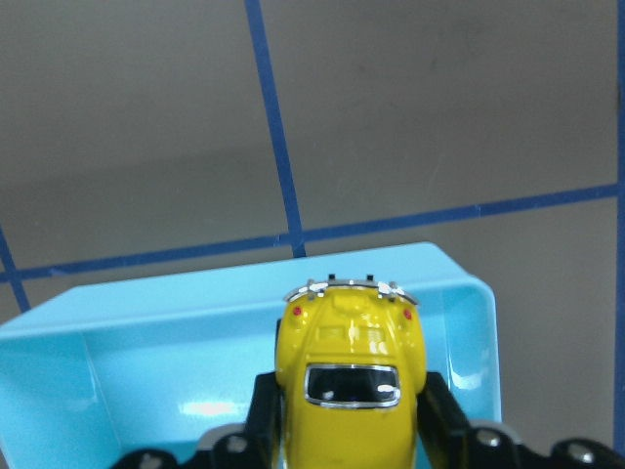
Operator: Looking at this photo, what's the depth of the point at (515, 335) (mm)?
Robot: About 359 mm.
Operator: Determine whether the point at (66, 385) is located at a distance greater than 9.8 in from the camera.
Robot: yes
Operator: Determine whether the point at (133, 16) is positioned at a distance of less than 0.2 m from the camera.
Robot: no
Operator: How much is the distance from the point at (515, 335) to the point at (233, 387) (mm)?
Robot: Somewhere around 235 mm.
